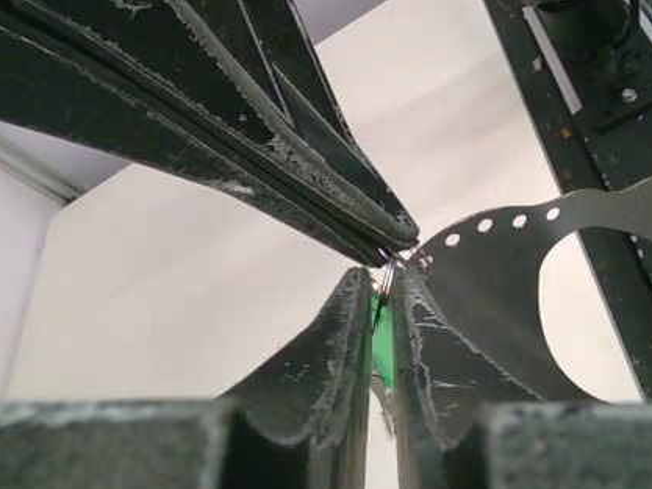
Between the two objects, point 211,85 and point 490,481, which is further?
point 211,85

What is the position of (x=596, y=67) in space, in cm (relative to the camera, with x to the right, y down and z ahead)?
(22.3, -14.5, 52.7)

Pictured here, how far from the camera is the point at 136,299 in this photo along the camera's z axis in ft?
2.618

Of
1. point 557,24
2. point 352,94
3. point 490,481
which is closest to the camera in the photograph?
point 490,481

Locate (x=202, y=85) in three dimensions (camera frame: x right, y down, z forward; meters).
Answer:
(-0.023, -0.030, 0.125)

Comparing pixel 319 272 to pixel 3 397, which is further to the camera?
pixel 3 397

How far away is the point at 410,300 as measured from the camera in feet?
0.395

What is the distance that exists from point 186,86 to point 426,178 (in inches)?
19.56

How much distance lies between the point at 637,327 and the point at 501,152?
20.2 cm

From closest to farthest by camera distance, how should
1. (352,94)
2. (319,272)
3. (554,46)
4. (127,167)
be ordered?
(554,46) < (319,272) < (352,94) < (127,167)

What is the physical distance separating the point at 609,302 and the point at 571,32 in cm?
22.3

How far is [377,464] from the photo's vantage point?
1.639 feet

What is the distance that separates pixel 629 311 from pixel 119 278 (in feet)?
1.992

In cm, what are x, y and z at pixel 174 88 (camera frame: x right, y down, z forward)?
(-2.8, -2.9, 12.5)

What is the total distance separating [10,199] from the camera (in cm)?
100.8

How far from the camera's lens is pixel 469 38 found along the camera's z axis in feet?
2.173

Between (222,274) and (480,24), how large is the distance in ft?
1.223

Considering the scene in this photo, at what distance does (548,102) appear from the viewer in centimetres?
56.2

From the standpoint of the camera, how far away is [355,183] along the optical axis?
0.151 meters

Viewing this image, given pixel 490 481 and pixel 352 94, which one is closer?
pixel 490 481

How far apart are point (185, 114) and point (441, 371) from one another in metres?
0.071

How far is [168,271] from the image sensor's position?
2.585 feet

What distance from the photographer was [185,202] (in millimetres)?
836
